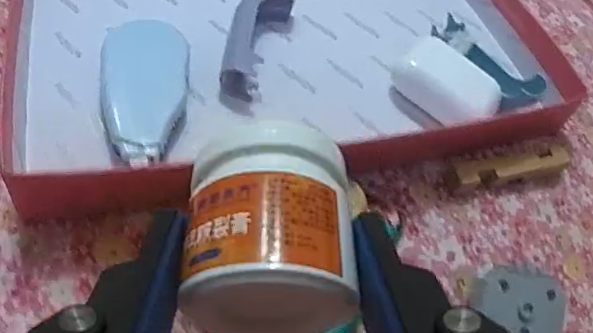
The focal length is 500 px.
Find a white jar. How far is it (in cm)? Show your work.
Location: (266, 230)
Edges: (186, 232), (351, 232)
Size in the image = 351 - 186 = 165 px
Real size ≈ 3.6 cm
Distance from the camera = focal length × real size / size in the image = 500 × 3.6 / 165 = 10.9 cm
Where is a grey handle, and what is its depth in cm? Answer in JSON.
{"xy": [244, 40], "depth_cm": 23.1}
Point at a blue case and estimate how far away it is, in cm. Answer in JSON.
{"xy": [144, 88], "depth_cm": 20.7}
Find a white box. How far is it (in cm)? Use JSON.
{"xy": [443, 79], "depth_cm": 23.4}
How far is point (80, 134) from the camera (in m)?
0.20
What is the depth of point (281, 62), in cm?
25.0
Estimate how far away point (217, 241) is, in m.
0.10
